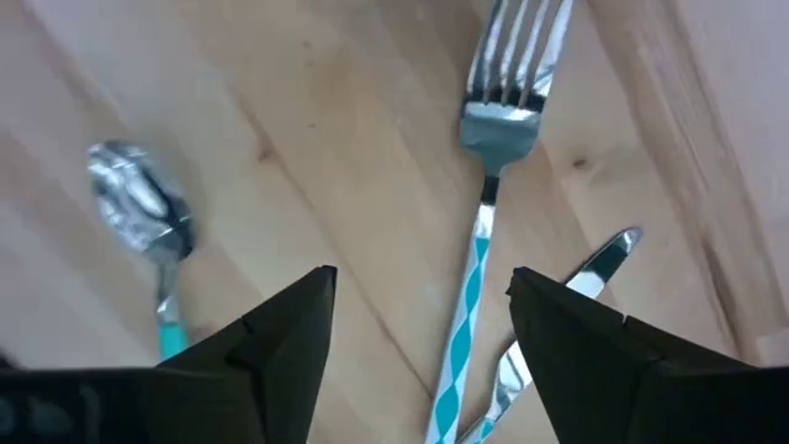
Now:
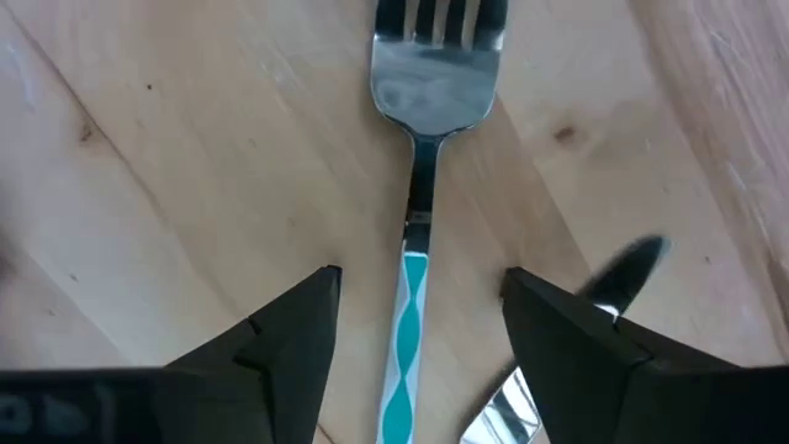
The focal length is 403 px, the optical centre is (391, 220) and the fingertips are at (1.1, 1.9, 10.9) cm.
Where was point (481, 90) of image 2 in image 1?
[528, 137]
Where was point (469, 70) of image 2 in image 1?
[522, 124]
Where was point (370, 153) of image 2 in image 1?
[455, 172]
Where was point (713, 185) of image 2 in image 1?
[671, 198]
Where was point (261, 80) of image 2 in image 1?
[387, 122]
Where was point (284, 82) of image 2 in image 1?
[402, 123]
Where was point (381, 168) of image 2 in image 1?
[462, 182]
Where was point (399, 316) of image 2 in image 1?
[466, 275]
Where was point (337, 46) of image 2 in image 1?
[439, 105]
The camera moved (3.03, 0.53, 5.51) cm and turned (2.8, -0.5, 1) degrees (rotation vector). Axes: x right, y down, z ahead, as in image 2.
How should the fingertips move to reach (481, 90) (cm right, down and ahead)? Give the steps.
In image 1: (528, 137)
Lens distortion: small
Corrected for the turn = (528, 137) rotated by (-2.8, 0.5, -1) degrees = (529, 155)
Disparity in y = 155 − 90 = 65 px
Pixels from centre = 155 − 220 = -65 px
Depth = (focal length × move down − pixels from centre × move ahead) / disparity = (403 × 0.53 − (-65) × 5.51) / 65 = (213.59 − (-358.15)) / 65 = 571.74 / 65 = 8.8 cm
Right of the camera = (x − centre x) × depth / focal length = (481 − 391) × 8.8 / 403 = 2.0 cm
Down from the camera = (y − centre y) × depth / focal length = (90 − 220) × 8.8 / 403 = -2.8 cm
From the fingertips = (right, down, depth) − fingertips = (2.0, -2.8, 8.8) − (1.1, 1.9, 10.9) = (0.9, -4.7, -2.1) cm
Is that point where the fingertips would close? no
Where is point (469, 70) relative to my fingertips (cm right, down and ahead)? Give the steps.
In image 1: (522, 124)
Lens distortion: small
Corrected for the turn = (522, 124) rotated by (-2.8, 0.5, -1) degrees = (523, 142)
Disparity in y = 142 − 70 = 72 px
Pixels from centre = 142 − 220 = -78 px
Depth = (focal length × move down − pixels from centre × move ahead) / disparity = (403 × 0.53 − (-78) × 5.51) / 72 = (213.59 − (-429.78)) / 72 = 643.37 / 72 = 8.9 cm
Right of the camera = (x − centre x) × depth / focal length = (469 − 391) × 8.9 / 403 = 1.7 cm
Down from the camera = (y − centre y) × depth / focal length = (70 − 220) × 8.9 / 403 = -3.3 cm
From the fingertips = (right, down, depth) − fingertips = (1.7, -3.3, 8.9) − (1.1, 1.9, 10.9) = (0.6, -5.2, -2.0) cm
Is that point where the fingertips would close? no
